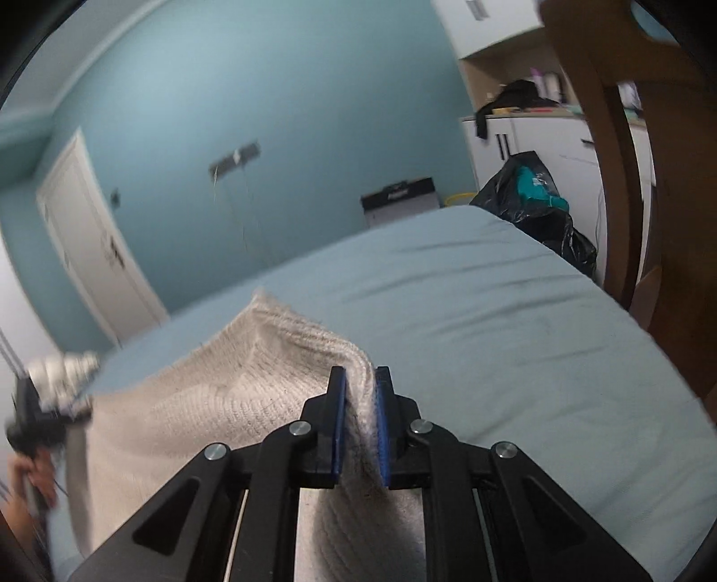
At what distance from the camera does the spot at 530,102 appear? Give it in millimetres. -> 861 millimetres
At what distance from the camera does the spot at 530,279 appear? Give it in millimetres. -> 364 millimetres
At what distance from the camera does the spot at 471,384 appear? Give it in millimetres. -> 273 millimetres
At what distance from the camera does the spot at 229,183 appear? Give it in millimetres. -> 1435 millimetres
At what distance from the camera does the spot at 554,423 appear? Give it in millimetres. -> 198 millimetres
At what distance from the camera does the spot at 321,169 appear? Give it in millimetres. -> 1444 millimetres
